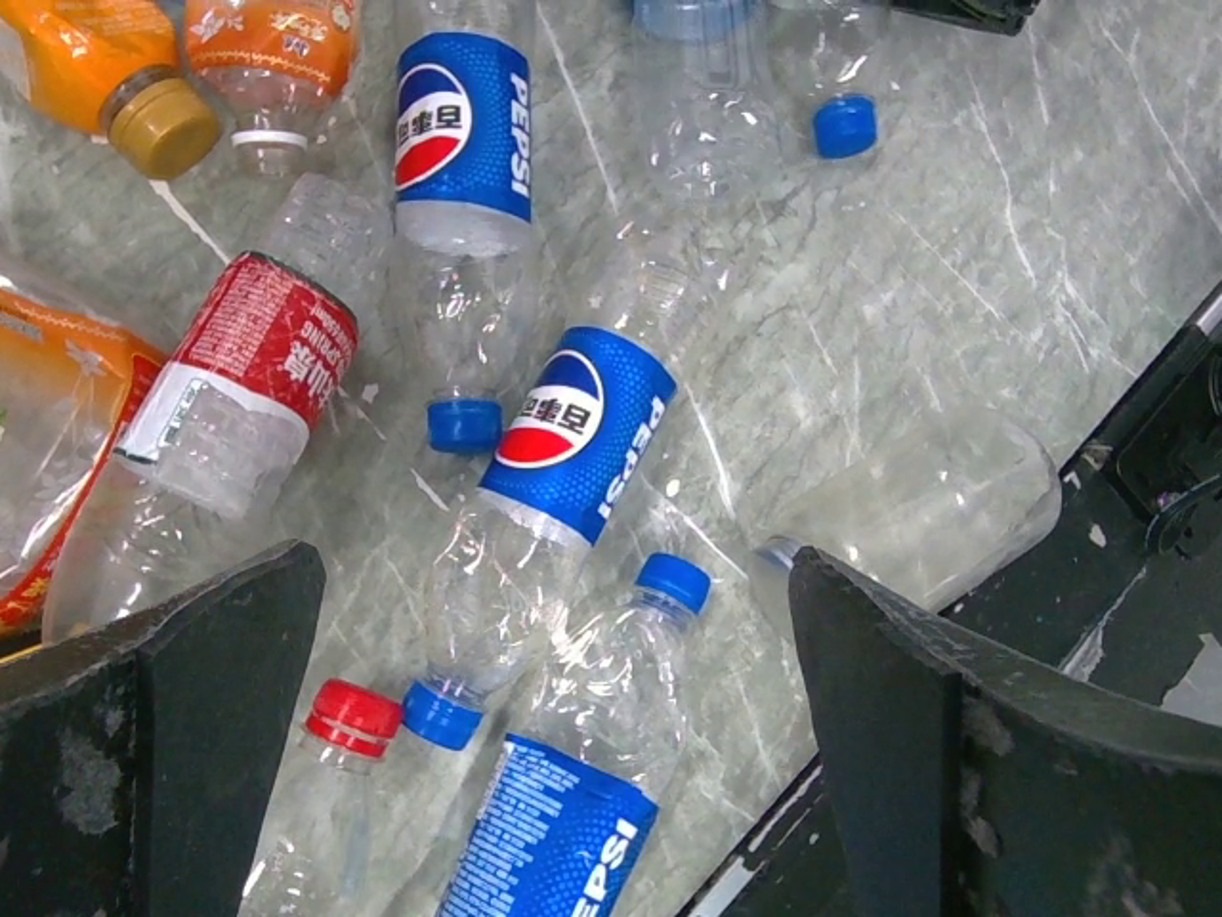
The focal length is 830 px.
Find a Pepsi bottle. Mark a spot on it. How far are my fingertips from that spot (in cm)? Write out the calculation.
Where the fingertips would meet: pixel (552, 560), depth ~ 14.9 cm
Pepsi bottle: pixel (579, 434), depth ~ 31.5 cm
Ahead = object depth - fingertip depth = 31.5 - 14.9 = 16.6 cm
Right of the fingertips ~ 0.4 cm
Down from the fingertips ~ -2.9 cm
Straight-line distance = sqrt(ahead**2 + right**2 + down**2) = sqrt(16.6**2 + 0.4**2 + (-2.9)**2) = 16.9 cm
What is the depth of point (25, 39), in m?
0.31
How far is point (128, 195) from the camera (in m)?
0.35
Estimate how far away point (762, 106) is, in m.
0.43
